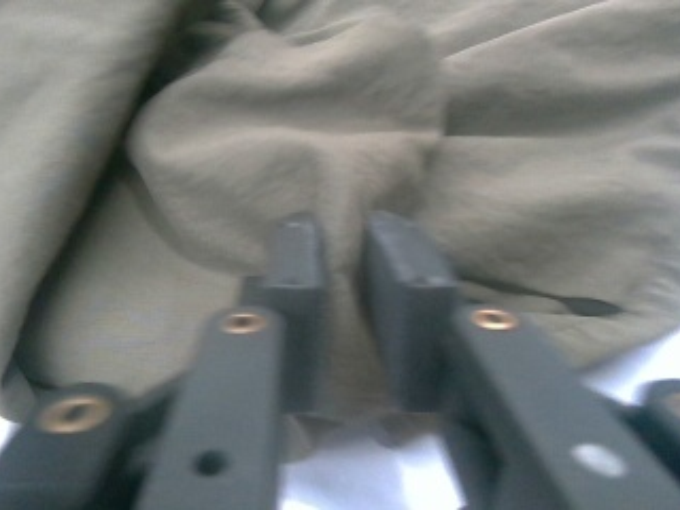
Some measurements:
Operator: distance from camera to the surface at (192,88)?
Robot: 0.14 m
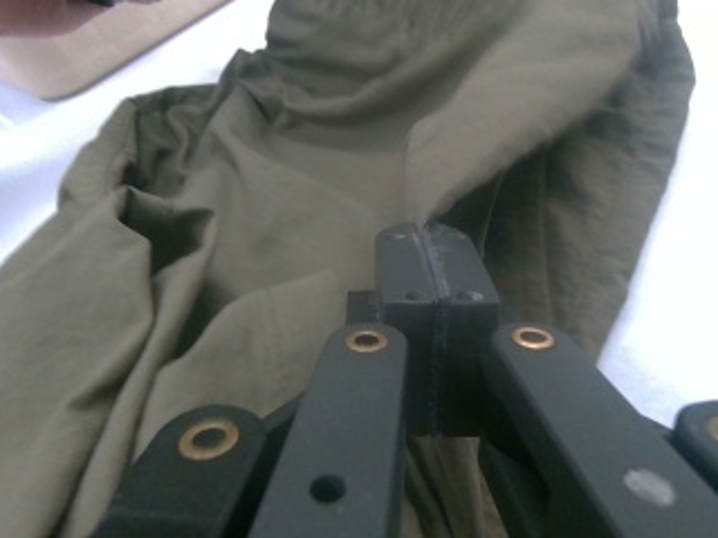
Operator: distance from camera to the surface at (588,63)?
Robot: 0.16 m
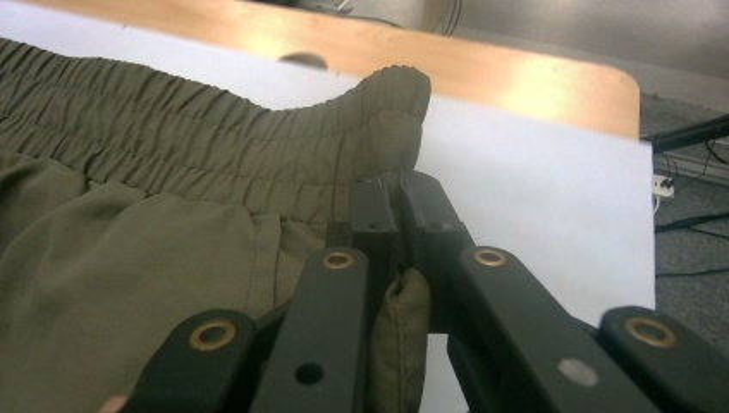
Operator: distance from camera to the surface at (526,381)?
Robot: 0.05 m
